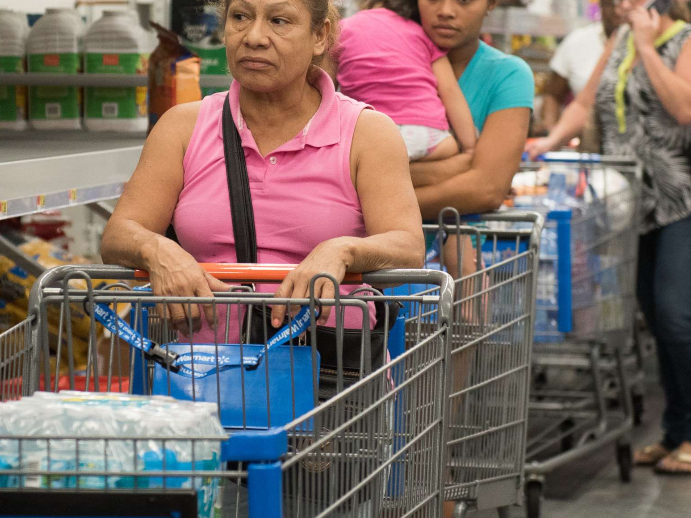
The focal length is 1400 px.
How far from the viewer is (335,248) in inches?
88.9

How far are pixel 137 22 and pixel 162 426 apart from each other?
3.11 metres

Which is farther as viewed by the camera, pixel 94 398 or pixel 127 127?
pixel 127 127

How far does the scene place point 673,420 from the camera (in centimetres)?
519

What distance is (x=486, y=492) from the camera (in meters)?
3.01

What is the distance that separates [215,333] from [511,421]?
1.17 metres

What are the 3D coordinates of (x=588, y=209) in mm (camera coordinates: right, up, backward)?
(810, 166, -4615)

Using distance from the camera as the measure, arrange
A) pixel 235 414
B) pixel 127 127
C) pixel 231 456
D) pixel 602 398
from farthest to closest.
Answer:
pixel 602 398, pixel 127 127, pixel 235 414, pixel 231 456

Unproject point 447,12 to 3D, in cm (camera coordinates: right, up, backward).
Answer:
(26, 61, -348)

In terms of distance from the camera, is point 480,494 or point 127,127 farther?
point 127,127

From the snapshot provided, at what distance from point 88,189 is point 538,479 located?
73.1 inches

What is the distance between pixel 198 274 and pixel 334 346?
0.24m

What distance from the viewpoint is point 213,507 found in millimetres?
1691

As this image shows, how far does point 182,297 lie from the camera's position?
209cm

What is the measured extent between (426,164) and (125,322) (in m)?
1.39

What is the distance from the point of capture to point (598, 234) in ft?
15.3

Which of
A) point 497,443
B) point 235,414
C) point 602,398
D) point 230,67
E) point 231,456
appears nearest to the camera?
point 231,456

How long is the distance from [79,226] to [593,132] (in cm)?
219

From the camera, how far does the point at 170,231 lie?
8.55ft

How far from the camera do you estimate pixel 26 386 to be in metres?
2.19

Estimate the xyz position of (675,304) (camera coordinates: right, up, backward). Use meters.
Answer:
(1.16, -0.16, -4.87)

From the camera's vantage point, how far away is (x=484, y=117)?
356 centimetres

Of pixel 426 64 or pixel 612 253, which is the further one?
pixel 612 253
